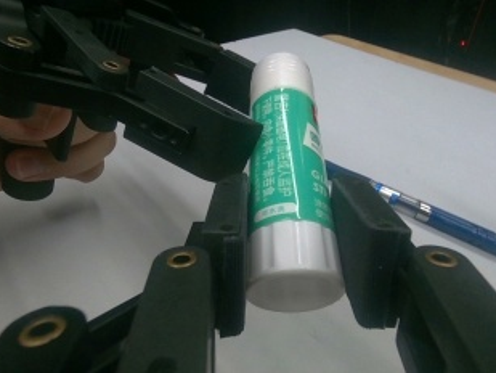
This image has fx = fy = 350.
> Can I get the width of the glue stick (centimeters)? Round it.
Around 2 centimetres
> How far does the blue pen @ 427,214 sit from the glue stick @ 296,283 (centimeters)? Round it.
Around 17 centimetres
